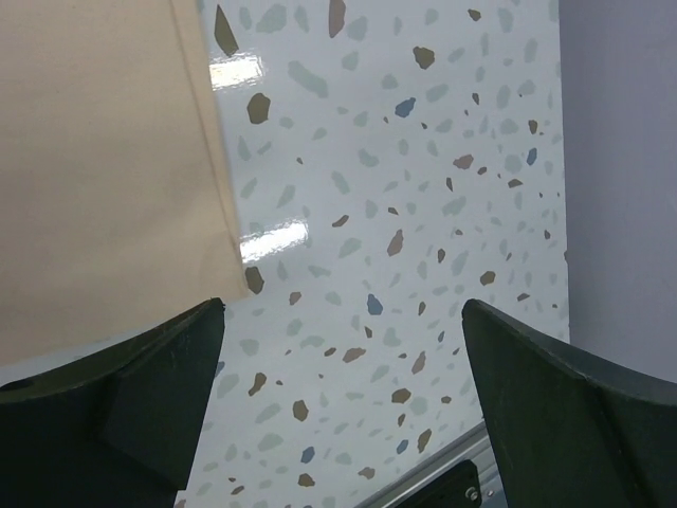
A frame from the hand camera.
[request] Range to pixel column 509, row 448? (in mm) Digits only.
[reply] 109
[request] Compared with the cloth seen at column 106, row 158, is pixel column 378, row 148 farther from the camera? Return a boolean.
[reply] True
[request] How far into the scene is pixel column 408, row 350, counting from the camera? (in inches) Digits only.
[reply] 14.5
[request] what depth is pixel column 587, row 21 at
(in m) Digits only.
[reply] 0.362
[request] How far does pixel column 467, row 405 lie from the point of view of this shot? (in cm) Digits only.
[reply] 42.6
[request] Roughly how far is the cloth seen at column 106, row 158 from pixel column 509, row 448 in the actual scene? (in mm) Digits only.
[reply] 239
